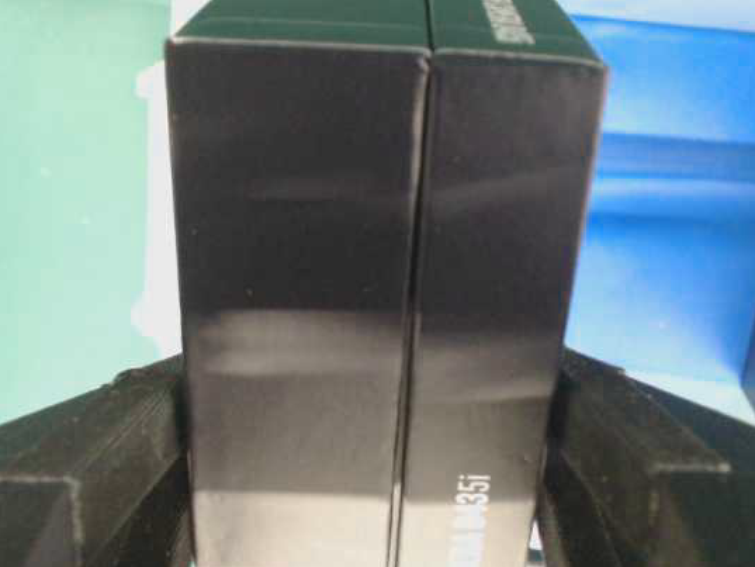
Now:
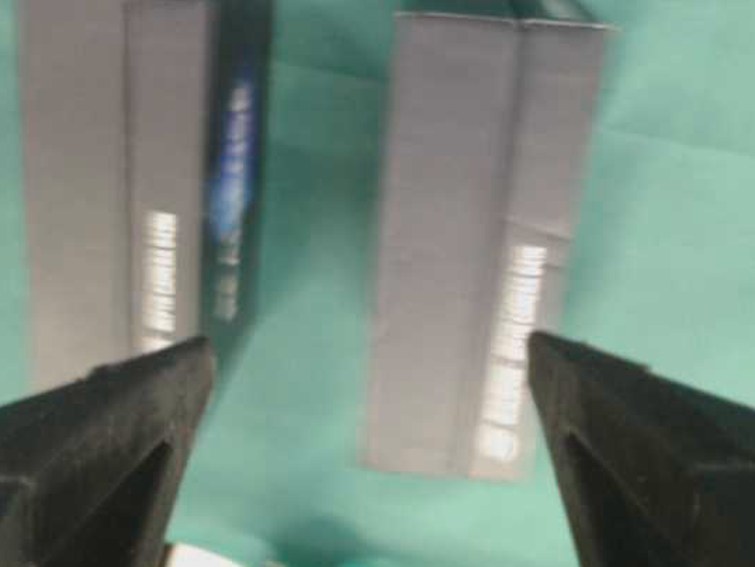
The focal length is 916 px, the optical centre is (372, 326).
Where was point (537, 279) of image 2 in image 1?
out of view
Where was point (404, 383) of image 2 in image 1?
out of view
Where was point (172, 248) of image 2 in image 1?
out of view
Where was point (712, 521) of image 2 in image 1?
on the gripper
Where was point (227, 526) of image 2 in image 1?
out of view
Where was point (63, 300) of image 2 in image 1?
out of view
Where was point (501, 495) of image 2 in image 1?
out of view
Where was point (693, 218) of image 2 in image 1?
out of view
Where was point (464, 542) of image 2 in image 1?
out of view
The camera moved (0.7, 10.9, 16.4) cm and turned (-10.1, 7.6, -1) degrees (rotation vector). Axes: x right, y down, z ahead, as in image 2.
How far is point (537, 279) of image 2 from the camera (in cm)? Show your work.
In image 1: out of view, so can't triangulate
Depth ≈ 26.1 cm
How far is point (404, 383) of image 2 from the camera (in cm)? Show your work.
In image 1: out of view, so can't triangulate
Depth ≈ 28.0 cm
